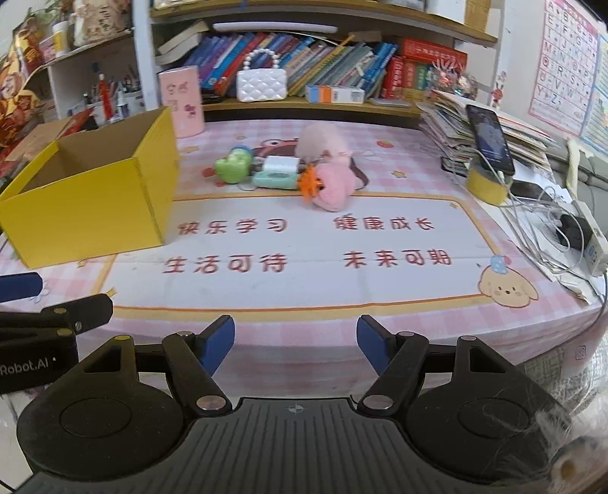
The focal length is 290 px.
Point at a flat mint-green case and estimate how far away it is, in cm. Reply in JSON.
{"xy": [276, 179], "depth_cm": 39.3}
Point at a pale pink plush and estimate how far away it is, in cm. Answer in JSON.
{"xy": [323, 142], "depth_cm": 39.8}
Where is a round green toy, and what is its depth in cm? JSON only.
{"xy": [233, 170], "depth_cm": 39.3}
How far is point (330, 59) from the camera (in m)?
0.614
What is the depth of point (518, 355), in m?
0.254
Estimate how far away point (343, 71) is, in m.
0.636
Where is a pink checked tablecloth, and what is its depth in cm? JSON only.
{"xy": [399, 131], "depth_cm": 62.9}
